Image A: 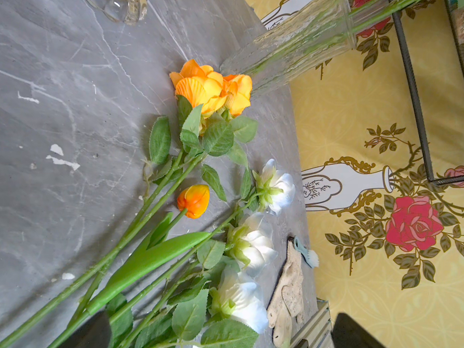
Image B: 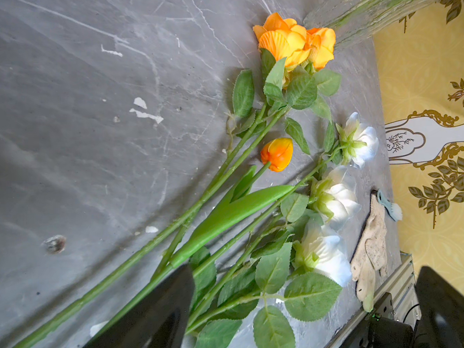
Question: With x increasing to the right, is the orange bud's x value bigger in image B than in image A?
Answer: yes

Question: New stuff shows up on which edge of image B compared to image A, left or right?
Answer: left

